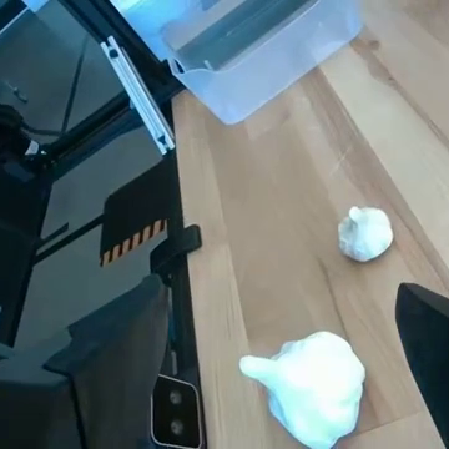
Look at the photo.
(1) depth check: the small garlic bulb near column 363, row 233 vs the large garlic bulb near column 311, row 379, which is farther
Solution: the small garlic bulb
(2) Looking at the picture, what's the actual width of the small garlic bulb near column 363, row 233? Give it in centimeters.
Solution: 3.5 cm
